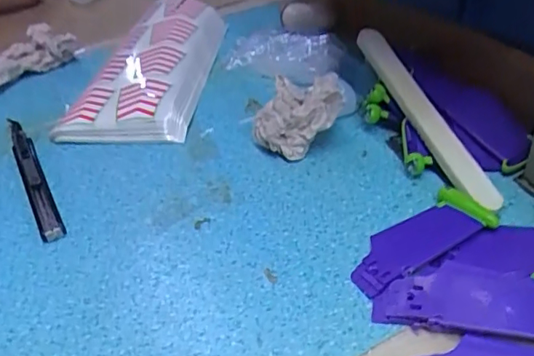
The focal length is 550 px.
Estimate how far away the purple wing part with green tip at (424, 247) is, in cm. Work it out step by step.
Edge pixels: (350, 277), (479, 204)
Physical size parallel to the image plane ≈ 8.6 cm
Size in pixels = sqrt((479 - 350)^2 + (277 - 204)^2) = 148 px
Depth = focal length * physical size / size in pixels = 550 * 8.6 / 148 = 32.0 cm
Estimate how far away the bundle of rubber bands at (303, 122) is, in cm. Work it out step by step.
Edge pixels: (254, 117), (337, 116)
Physical size parallel to the image plane ≈ 5.9 cm
Size in pixels = sqrt((337 - 254)^2 + (117 - 116)^2) = 83 px
Depth = focal length * physical size / size in pixels = 550 * 5.9 / 83 = 39.1 cm
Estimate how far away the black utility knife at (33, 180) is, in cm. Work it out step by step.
Edge pixels: (9, 118), (56, 240)
Physical size parallel to the image plane ≈ 9.5 cm
Size in pixels = sqrt((56 - 9)^2 + (240 - 118)^2) = 131 px
Depth = focal length * physical size / size in pixels = 550 * 9.5 / 131 = 39.9 cm
